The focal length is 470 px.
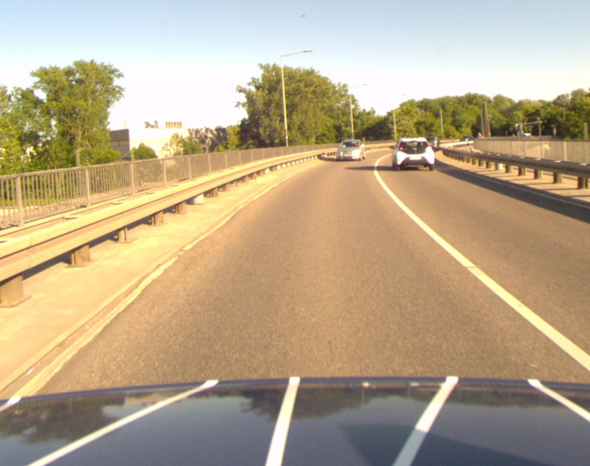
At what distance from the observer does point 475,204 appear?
10.6 metres

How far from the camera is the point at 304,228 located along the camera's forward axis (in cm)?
884

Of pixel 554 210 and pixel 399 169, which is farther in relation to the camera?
pixel 399 169

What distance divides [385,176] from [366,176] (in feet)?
2.50

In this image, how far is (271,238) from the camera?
8197 millimetres

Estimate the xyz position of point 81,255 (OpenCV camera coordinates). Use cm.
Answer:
(-232, 23, 523)

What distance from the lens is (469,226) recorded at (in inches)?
323

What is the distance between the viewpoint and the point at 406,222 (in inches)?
341

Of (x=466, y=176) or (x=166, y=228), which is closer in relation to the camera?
(x=166, y=228)

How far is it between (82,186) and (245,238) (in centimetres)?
514

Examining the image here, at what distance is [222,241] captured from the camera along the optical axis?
7.90 metres

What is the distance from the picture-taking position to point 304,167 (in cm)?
2406

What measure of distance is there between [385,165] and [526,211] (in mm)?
14224

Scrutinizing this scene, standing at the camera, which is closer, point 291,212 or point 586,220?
point 586,220

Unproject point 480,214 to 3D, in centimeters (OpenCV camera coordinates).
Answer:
(368, -37, 928)

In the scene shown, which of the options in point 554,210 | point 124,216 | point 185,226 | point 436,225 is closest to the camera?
point 124,216

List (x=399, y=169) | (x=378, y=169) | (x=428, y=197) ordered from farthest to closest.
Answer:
1. (x=378, y=169)
2. (x=399, y=169)
3. (x=428, y=197)

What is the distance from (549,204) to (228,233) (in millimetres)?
7249

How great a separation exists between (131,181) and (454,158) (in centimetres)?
1966

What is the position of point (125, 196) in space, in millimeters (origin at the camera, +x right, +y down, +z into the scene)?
(-4729, -1041, 13103)

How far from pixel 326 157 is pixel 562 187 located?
22.1m

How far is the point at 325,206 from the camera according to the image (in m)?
10.9

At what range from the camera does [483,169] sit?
18.8m
